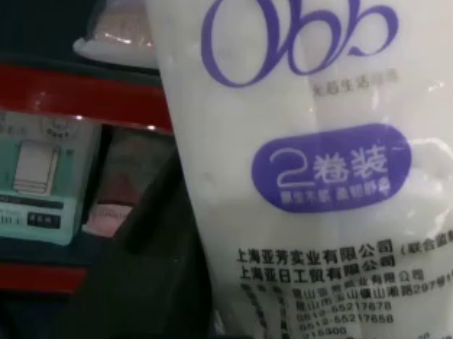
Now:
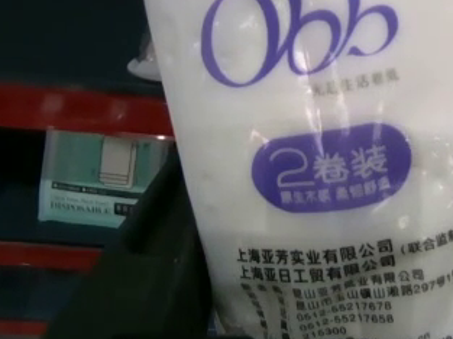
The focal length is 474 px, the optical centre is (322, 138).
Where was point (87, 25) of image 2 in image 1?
[29, 5]
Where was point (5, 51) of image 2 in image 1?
out of view
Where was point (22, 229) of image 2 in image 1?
out of view
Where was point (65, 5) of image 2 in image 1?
out of view
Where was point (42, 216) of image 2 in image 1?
out of view
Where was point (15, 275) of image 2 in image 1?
out of view
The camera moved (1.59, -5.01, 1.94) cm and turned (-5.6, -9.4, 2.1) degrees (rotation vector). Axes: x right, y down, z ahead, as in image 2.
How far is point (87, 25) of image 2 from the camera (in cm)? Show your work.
Same point in image 1: (29, 5)
Lens distortion: small
With the camera's turn undone = (29, 5) rotated by (5.6, 9.4, -2.1) degrees = (115, -24)
Parallax in y = -24 − 25 = -49 px
Pixels from centre = -24 − 138 = -162 px
Depth = (focal length × move down − pixels from centre × move ahead) / parallax = (474 × (-5.01) − (-162) × 1.94) / (-49) = (-2374.74 − (-314.28)) / (-49) = -2060.46 / (-49) = 42.1 cm
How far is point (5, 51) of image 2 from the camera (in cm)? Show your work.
Same point in image 1: out of view, so can't triangulate
Depth ≈ 39.5 cm
